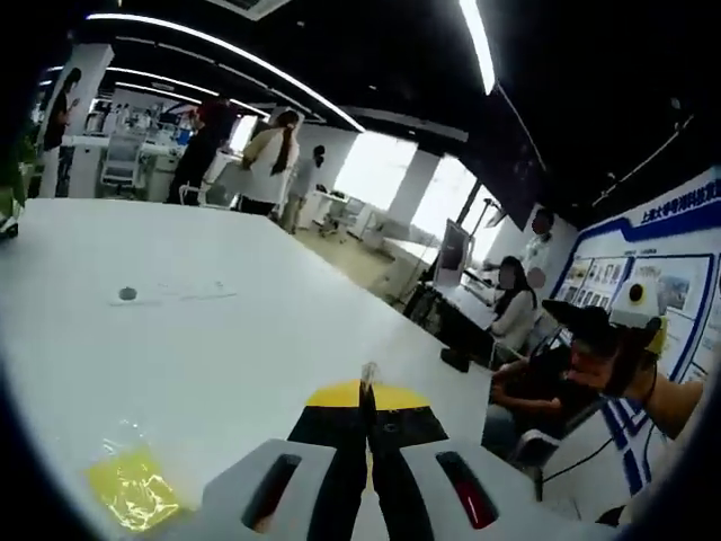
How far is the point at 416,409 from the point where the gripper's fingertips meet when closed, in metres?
0.054

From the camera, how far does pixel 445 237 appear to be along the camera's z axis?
0.787m

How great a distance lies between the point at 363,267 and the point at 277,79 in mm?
4412

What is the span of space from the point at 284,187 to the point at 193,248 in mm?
1578

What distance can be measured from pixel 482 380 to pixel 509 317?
1.071m

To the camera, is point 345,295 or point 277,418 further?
point 345,295

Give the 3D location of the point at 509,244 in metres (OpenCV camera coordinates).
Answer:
(2.687, -0.493, 3.843)

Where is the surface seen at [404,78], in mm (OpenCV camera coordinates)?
(564, -2733, 2547)

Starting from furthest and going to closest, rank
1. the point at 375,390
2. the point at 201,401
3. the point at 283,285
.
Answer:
the point at 283,285
the point at 201,401
the point at 375,390

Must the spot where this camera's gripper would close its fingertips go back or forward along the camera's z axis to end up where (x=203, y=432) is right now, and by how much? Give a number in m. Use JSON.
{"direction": "forward", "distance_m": 0.051}

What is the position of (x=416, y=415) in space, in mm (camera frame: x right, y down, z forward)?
(18, 50, 71)

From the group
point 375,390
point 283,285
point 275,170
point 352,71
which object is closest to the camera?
point 375,390

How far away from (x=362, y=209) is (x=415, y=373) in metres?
4.462

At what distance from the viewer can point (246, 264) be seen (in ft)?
1.926

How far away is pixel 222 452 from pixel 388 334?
48.4 cm

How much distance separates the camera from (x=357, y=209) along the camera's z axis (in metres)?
4.648

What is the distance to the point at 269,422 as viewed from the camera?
241 mm

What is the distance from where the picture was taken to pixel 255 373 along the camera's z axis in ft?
0.992

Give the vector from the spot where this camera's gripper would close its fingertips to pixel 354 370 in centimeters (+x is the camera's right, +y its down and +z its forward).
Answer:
(-1.8, 13.5, 29.3)

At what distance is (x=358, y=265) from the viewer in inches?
151.39

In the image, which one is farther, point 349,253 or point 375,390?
point 349,253

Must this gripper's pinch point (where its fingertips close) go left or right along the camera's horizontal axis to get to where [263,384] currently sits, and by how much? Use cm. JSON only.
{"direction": "left", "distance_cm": 14.4}

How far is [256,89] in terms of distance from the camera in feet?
13.821

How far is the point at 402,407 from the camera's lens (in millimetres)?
76

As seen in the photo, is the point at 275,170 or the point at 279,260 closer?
the point at 279,260

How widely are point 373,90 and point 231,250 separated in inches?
162.90

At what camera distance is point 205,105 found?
170.1cm
